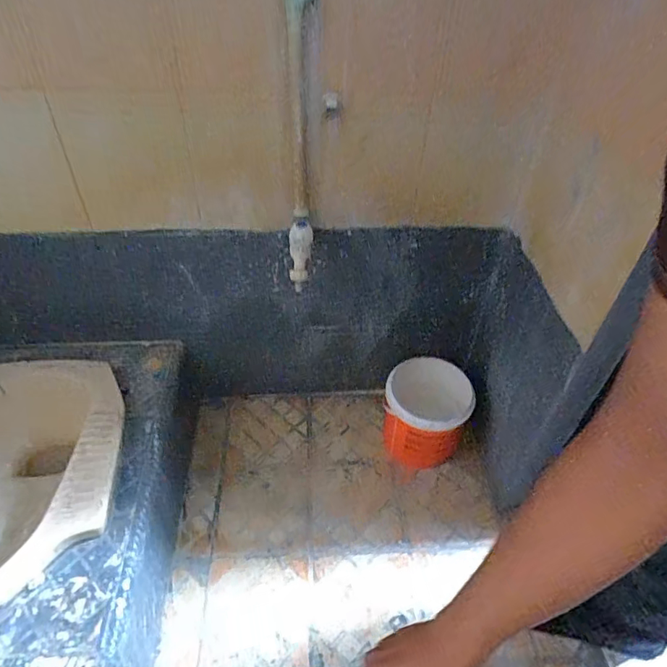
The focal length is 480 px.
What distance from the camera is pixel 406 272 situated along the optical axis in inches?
42.68

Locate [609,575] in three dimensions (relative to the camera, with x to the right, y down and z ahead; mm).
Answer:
(226, 198, 391)

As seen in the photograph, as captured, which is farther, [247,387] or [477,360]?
[247,387]

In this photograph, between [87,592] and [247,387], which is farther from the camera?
[247,387]

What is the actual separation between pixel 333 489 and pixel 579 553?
79.2 cm

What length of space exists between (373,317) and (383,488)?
41.5cm

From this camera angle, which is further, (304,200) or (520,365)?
(520,365)

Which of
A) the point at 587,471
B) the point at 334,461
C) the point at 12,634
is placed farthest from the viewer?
the point at 334,461

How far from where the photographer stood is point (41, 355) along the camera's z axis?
1.103m

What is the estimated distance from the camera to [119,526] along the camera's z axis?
0.818 meters

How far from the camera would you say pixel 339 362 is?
49.88 inches

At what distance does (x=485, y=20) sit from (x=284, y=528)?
1.031 metres

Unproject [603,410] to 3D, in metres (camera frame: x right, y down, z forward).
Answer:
(0.226, 0.064, 0.398)

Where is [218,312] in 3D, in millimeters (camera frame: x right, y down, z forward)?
(-273, -49, 1133)

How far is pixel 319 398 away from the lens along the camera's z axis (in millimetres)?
1303

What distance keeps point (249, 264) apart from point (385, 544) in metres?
0.673

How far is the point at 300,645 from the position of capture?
883 millimetres

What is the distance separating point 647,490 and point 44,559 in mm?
836

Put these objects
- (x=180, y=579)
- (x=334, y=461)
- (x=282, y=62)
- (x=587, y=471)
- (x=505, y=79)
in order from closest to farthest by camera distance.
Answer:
(x=587, y=471) → (x=282, y=62) → (x=505, y=79) → (x=180, y=579) → (x=334, y=461)

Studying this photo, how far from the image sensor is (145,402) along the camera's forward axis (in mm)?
1045

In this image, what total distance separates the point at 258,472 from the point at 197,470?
0.476 feet

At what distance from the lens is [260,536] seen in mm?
1040

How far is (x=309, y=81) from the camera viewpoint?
2.610ft
